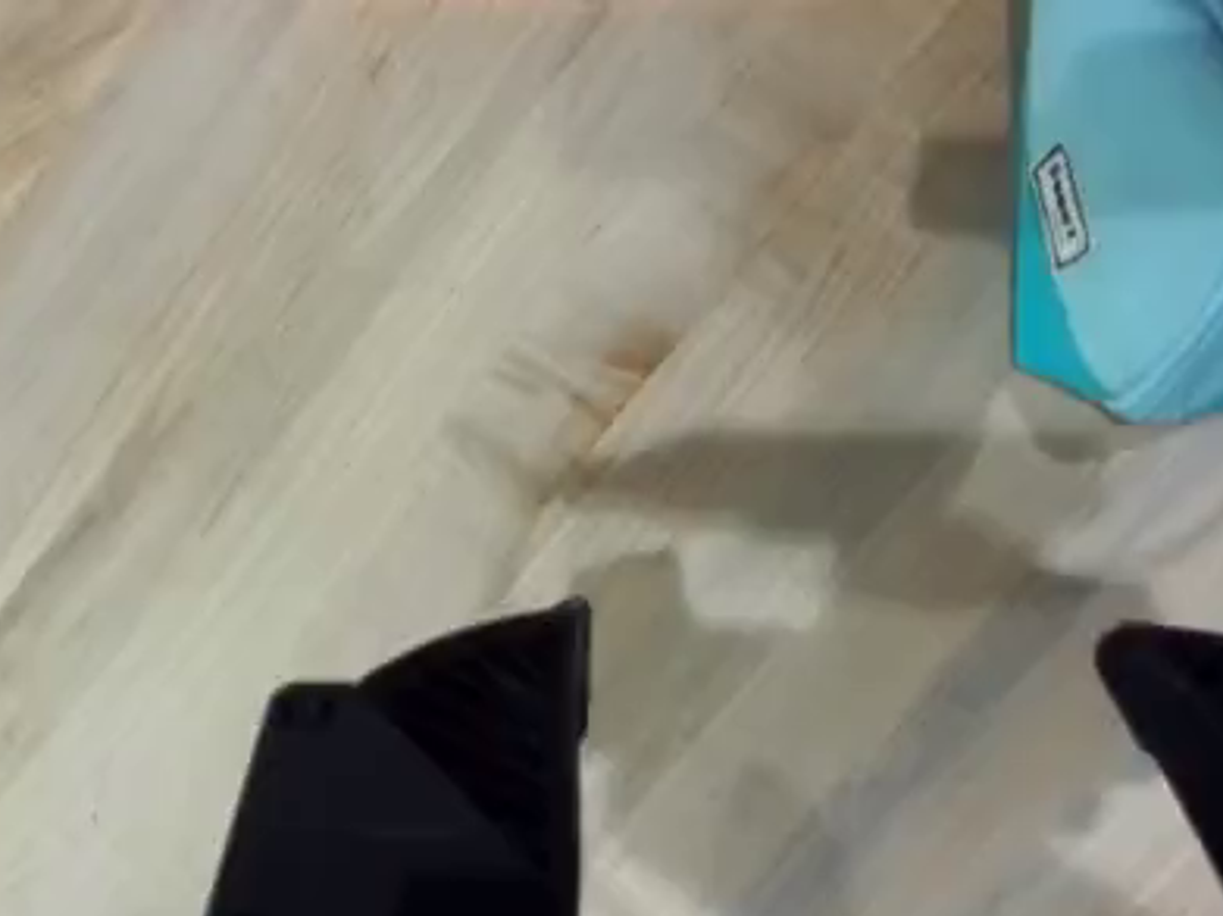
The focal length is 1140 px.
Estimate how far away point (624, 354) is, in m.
0.393
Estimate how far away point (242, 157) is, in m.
0.416
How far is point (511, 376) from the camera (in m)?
0.400
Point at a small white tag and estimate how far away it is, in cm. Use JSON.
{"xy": [1061, 214], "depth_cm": 33.1}
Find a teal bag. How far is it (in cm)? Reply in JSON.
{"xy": [1221, 126], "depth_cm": 28.5}
